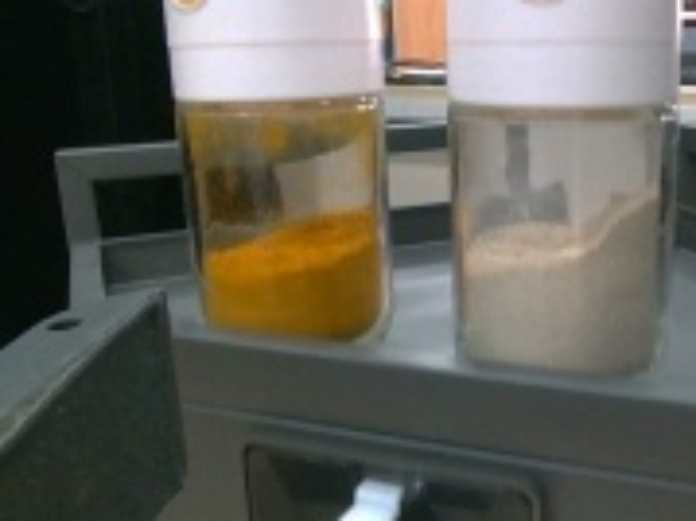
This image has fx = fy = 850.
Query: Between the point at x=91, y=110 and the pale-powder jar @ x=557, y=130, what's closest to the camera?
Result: The pale-powder jar @ x=557, y=130 is nearer.
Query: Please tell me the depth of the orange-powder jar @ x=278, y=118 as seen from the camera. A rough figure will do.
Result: That's 21 centimeters.
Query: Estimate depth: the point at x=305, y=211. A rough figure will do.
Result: Roughly 22 centimeters from the viewpoint.
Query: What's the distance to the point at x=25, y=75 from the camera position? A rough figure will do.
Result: Looks like 164 centimeters.
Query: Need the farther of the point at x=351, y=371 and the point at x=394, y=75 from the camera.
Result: I'd go with the point at x=394, y=75.
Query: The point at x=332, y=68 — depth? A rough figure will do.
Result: About 21 centimeters.
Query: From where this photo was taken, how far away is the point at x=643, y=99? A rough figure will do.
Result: 18 centimeters from the camera.
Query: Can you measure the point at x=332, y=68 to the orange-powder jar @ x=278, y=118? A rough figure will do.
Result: About 2 centimeters.
